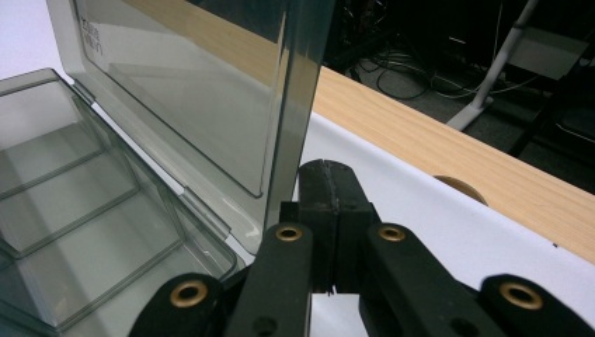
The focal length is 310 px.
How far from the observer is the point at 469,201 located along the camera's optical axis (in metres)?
0.18

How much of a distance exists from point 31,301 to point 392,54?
1896 millimetres

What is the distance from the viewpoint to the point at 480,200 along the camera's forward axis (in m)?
0.22

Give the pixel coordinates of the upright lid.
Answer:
(211, 90)

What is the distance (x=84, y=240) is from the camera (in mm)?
154

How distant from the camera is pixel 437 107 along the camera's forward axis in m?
1.43

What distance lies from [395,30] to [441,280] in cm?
193.2

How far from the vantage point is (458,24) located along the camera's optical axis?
1.50 m

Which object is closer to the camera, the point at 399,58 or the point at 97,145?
the point at 97,145

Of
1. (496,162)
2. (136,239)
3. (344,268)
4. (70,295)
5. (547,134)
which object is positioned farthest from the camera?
(547,134)

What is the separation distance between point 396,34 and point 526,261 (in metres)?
1.86

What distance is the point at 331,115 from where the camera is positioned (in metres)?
0.28

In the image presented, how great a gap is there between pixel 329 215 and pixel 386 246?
1.6 cm

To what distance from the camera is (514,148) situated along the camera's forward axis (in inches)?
31.48

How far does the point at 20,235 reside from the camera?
154 mm

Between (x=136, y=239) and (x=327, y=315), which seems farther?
(x=136, y=239)

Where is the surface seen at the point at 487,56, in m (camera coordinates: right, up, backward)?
(0.953, 0.554, -1.511)

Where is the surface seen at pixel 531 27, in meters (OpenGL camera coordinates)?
(0.880, 0.528, -1.137)
